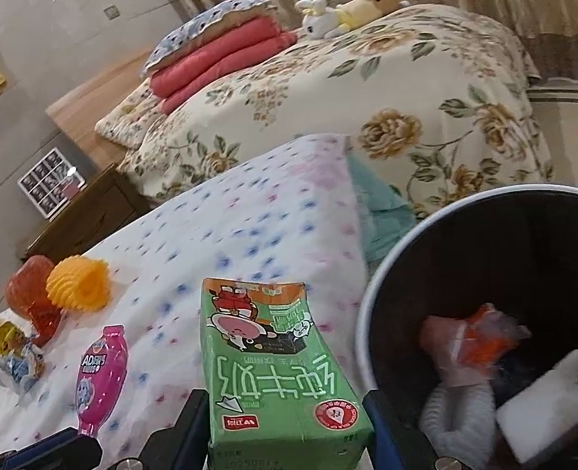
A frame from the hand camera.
Straight-line distance, the point at x=370, y=348 to the point at x=145, y=29? (Unit: m) Digits only.
2.395
How far away does the point at x=20, y=330 sit from the point where this was shot? (Unit: m) Digits only.
0.347
how far between the point at x=72, y=105 and the point at x=564, y=206
(Unit: m) Digits only.
1.883
